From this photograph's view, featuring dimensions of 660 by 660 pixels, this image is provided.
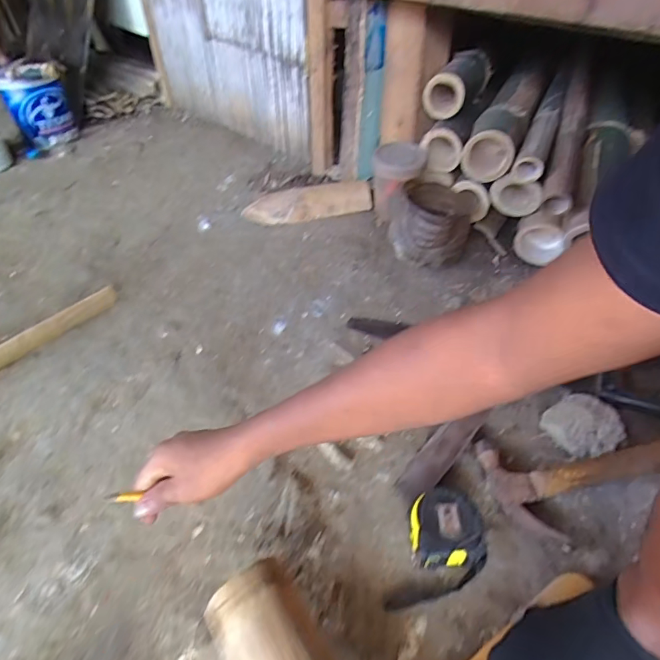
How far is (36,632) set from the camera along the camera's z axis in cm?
47.7

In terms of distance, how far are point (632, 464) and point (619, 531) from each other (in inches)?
3.04

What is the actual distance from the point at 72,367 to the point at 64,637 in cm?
37.3

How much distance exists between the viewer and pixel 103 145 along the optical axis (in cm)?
129.6

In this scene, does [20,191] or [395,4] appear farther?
[20,191]

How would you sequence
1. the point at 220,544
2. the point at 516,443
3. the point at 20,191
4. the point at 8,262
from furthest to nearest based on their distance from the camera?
1. the point at 20,191
2. the point at 8,262
3. the point at 516,443
4. the point at 220,544

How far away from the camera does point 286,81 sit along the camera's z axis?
104.0 cm

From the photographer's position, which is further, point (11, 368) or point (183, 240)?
point (183, 240)

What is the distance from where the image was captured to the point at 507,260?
87.1cm

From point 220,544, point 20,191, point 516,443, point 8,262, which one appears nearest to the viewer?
point 220,544

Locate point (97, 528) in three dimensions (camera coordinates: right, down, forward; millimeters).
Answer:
(-287, 243, 540)

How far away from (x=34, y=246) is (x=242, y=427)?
896mm

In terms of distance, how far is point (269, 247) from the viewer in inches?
35.39

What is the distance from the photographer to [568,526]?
0.522m

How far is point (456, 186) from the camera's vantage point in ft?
2.900

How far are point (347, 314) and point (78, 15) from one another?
1433mm

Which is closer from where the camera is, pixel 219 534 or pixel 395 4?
pixel 219 534

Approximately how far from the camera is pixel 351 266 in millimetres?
863

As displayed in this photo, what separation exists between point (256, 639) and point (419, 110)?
0.937 metres

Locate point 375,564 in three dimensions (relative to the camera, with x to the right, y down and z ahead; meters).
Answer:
(0.050, 0.263, 0.508)

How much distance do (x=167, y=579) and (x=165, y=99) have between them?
5.024ft

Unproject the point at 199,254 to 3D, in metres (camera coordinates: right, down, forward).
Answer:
(-0.278, -0.163, 0.899)

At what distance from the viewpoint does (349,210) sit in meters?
0.973
